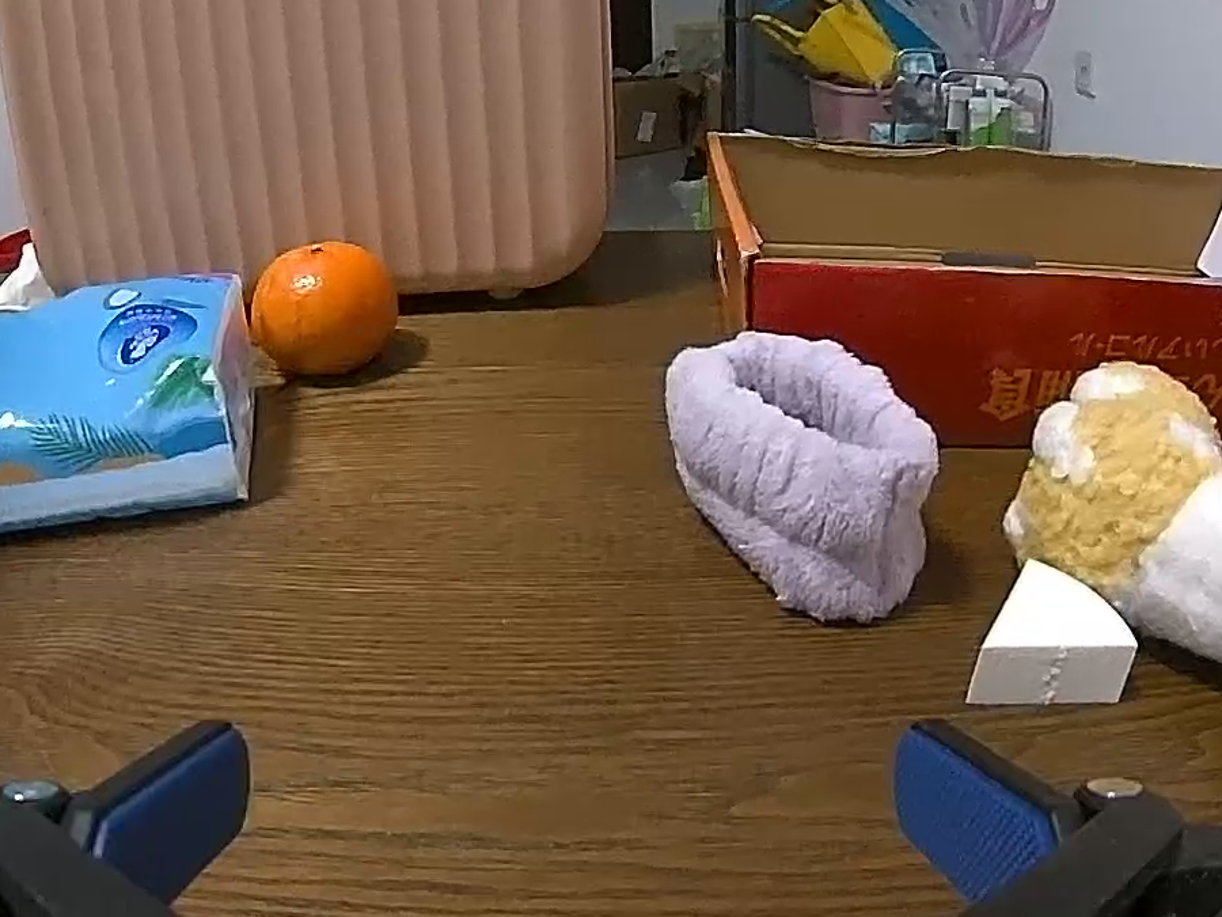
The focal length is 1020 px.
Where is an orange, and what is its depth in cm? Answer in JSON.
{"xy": [326, 303], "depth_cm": 41.1}
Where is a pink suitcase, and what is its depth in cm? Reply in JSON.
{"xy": [281, 33], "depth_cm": 42.0}
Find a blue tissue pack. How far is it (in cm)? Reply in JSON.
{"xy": [116, 396], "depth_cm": 31.5}
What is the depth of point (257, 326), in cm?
41.9
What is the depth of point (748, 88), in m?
2.910
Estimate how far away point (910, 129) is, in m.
2.114
